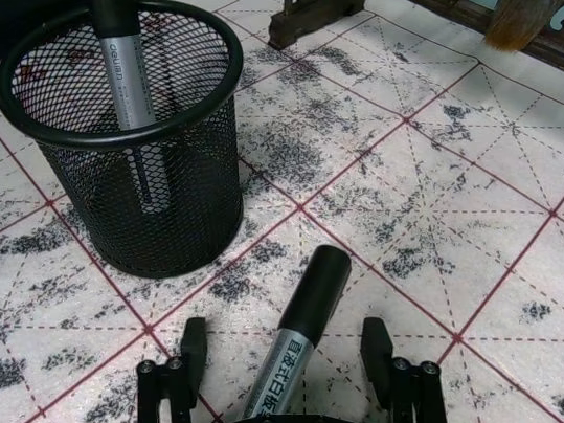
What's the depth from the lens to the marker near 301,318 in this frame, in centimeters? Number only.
17
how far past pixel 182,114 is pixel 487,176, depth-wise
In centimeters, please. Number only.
12
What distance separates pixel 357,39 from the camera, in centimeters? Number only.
33
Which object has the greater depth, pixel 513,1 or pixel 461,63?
pixel 461,63
